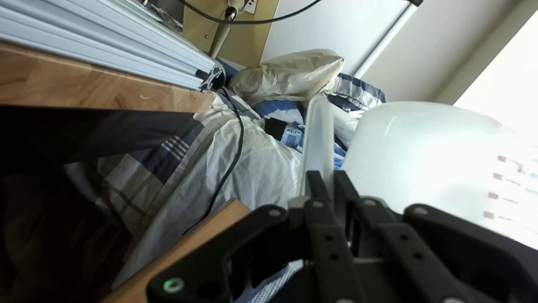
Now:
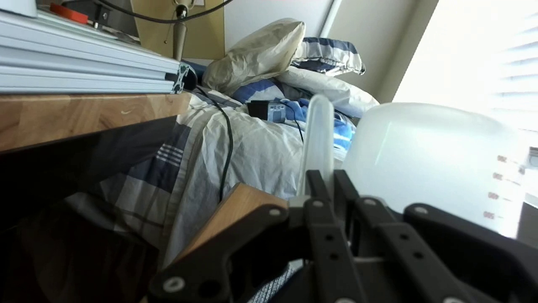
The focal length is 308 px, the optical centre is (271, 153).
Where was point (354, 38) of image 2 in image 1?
[386, 87]
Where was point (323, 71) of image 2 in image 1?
[348, 110]
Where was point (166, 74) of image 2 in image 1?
[198, 71]
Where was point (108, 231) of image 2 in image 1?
[89, 202]
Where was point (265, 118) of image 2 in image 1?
[278, 138]
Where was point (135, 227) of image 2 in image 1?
[117, 206]
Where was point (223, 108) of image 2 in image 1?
[241, 117]
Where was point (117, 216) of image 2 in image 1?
[103, 189]
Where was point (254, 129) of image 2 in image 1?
[265, 147]
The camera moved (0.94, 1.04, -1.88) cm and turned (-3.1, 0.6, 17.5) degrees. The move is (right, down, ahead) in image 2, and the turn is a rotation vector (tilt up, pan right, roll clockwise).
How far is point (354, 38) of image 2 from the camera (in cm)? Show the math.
Same point in image 1: (386, 87)
Lens distortion: small
Without the rotation = (386, 87) rotated by (3.1, -0.6, -17.5) degrees = (356, 38)
Parallax in x = 356 - 354 = 2 px, too small to triangulate
Depth ~ 226.4 cm
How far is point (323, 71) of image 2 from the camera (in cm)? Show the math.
Same point in image 1: (348, 110)
Lens distortion: small
Without the rotation = (348, 110) rotated by (3.1, -0.6, -17.5) degrees = (326, 72)
Parallax in x = 326 - 323 = 3 px, too small to triangulate
Depth ~ 135.9 cm
